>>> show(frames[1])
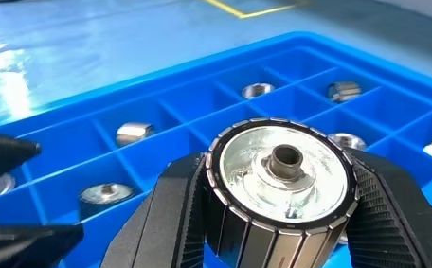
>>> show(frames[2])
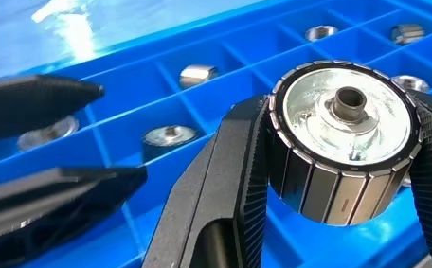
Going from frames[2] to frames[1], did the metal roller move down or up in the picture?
down
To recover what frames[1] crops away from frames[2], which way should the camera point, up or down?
down
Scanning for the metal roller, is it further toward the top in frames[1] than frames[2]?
no
